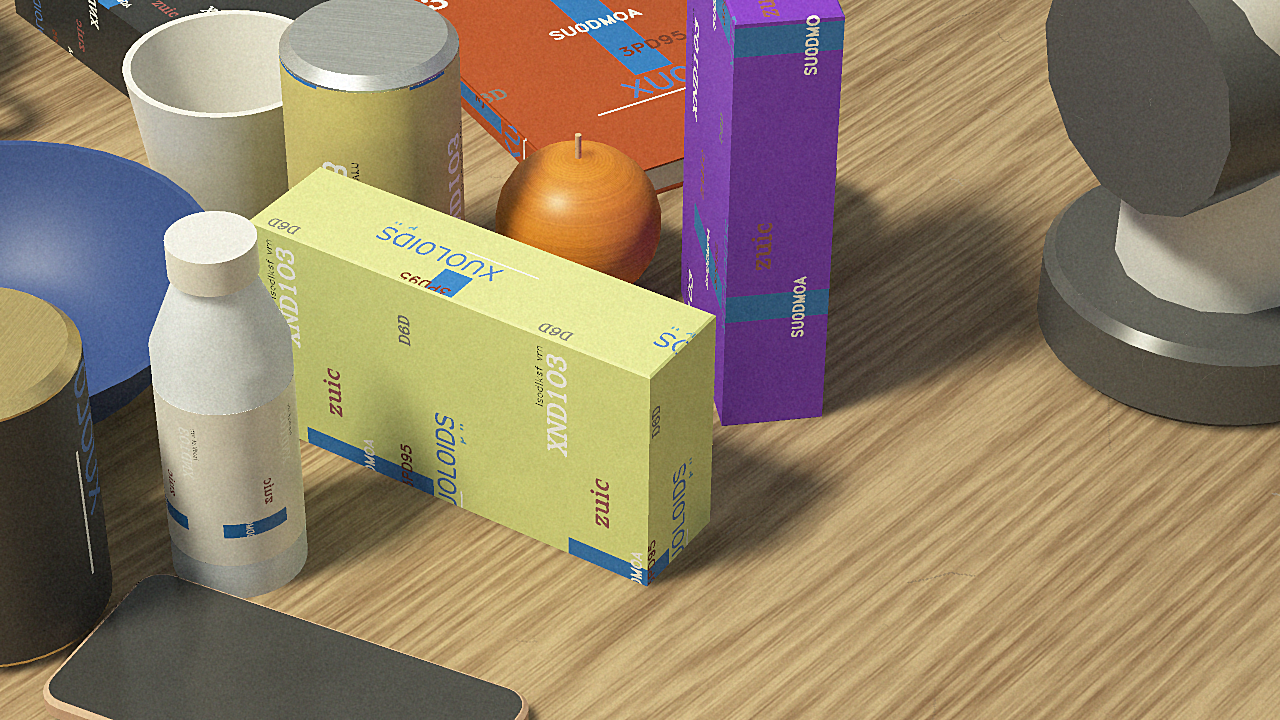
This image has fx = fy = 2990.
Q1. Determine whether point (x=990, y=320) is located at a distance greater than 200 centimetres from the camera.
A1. No.

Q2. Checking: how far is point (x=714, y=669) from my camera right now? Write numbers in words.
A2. One hundred centimetres.

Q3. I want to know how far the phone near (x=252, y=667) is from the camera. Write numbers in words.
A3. Ninety-nine centimetres.

